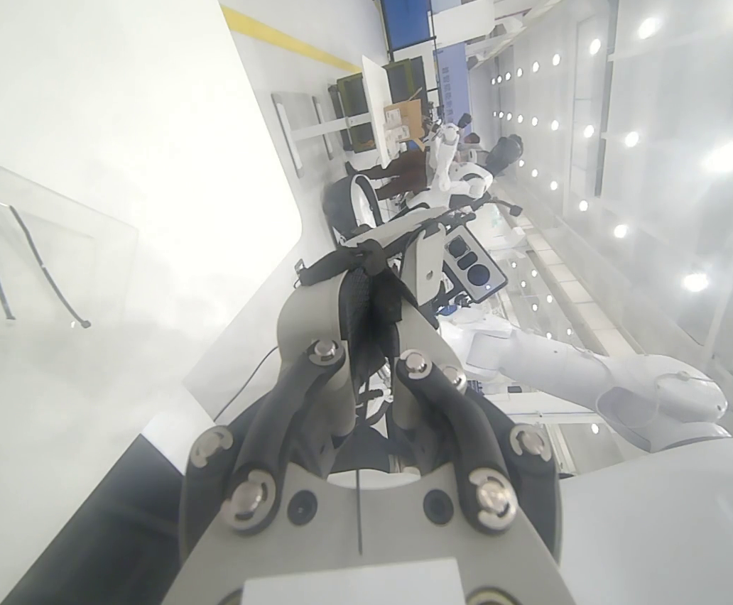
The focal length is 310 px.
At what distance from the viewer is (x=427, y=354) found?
10.7 centimetres

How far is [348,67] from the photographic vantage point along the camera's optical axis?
334.2cm

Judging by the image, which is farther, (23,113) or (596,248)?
(596,248)

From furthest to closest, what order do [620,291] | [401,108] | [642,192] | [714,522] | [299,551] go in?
1. [620,291]
2. [642,192]
3. [401,108]
4. [714,522]
5. [299,551]

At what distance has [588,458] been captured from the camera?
450.1 centimetres

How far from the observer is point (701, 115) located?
10.706ft

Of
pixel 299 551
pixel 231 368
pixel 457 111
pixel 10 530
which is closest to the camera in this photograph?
pixel 299 551

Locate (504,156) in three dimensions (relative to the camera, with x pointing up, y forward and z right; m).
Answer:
(1.051, 2.158, 0.993)

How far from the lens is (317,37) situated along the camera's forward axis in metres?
2.64

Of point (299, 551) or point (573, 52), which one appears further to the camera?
point (573, 52)

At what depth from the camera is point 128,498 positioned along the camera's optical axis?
1.977 feet

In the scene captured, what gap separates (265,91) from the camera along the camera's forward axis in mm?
1815

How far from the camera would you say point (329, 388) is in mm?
93

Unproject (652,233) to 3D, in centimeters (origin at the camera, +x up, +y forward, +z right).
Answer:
(95.5, 413.7, 393.9)

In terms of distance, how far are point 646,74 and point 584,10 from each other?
5.658 feet

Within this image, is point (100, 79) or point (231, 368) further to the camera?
point (231, 368)

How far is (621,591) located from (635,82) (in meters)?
6.00

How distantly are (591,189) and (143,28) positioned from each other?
6468 mm

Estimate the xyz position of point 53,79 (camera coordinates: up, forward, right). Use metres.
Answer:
(0.187, 0.262, -0.260)

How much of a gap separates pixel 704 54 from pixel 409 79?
349.6 cm

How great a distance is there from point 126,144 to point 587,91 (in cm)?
675.7

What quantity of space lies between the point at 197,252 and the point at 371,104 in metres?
1.60

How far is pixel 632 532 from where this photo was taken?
303mm
